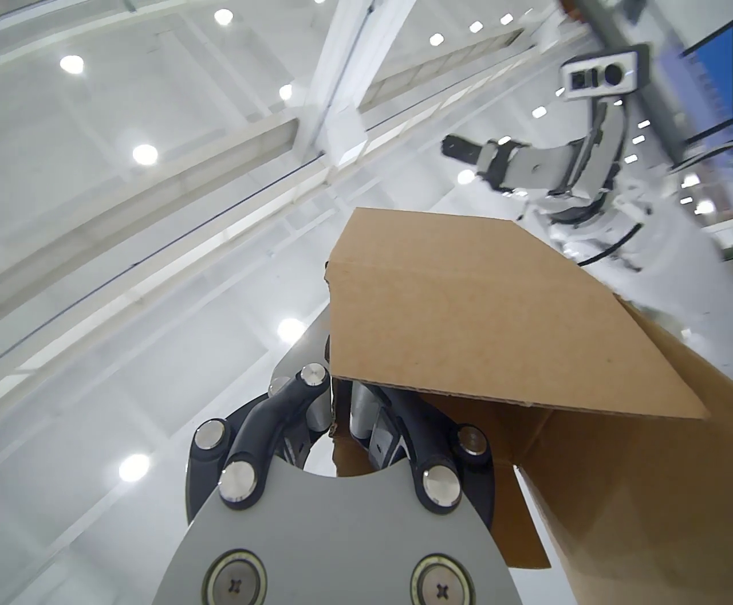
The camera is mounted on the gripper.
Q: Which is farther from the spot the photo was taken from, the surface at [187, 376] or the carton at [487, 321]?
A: The surface at [187, 376].
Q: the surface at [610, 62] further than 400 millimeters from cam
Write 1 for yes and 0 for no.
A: 0
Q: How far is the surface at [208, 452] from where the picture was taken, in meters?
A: 0.069 meters.
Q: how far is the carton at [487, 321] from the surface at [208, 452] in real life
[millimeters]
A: 82 millimeters.
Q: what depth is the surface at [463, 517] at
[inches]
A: 2.1 inches.
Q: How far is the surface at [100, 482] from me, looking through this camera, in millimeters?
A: 3127 millimeters.
